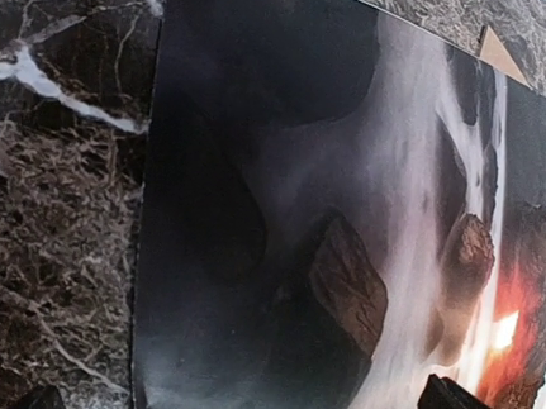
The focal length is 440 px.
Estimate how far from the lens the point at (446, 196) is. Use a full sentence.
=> From the viewpoint of this photo, the point at (446, 196) is 192 mm away.
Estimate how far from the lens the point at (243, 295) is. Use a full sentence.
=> From the viewpoint of this photo, the point at (243, 295) is 143 mm away.
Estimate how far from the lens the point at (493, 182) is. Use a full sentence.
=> From the viewpoint of this photo, the point at (493, 182) is 212 mm away.
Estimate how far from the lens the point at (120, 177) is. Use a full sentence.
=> From the viewpoint of this photo, the point at (120, 177) is 122 mm away.
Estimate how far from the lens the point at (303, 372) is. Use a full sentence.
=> From the viewpoint of this photo, the point at (303, 372) is 157 mm away.
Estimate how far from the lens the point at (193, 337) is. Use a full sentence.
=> From the viewpoint of this photo, the point at (193, 337) is 135 mm away.
